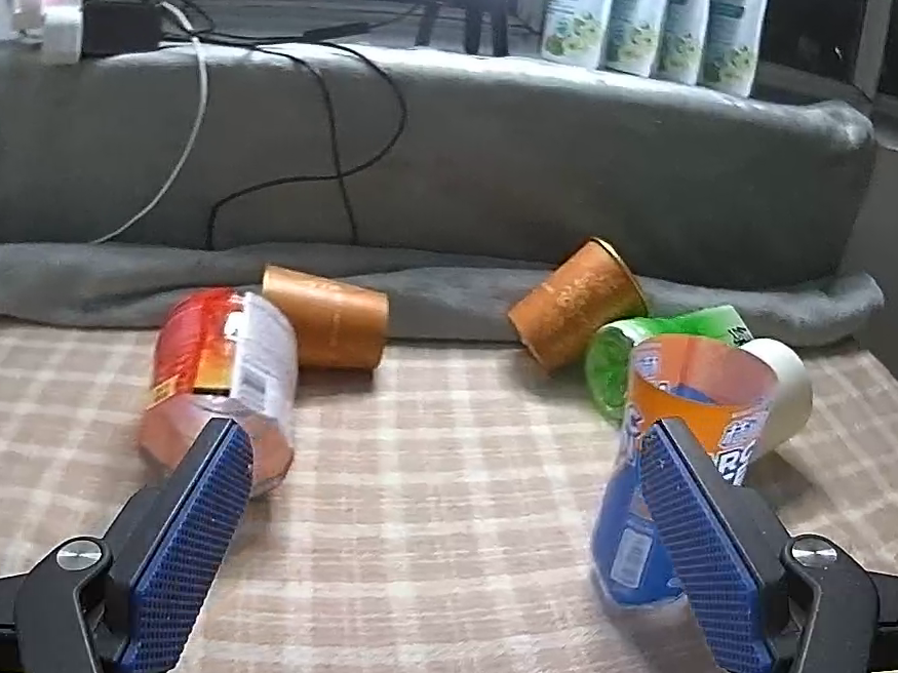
Prompt: How wide should I open the fingers to get around the cup at [592, 287]? A rough figure will do. Reply in plain English.
Response: 5 centimeters or so.

Prompt: Can you estimate how long the cup at [592, 287] is? A rough figure will do. Reply in plain English.
Response: It's about 9 centimeters long.

Prompt: Could you estimate how far the grey blanket at [444, 297] is from the camera? A rough figure will do. Reply in plain English.
Response: Roughly 46 centimeters from the viewpoint.

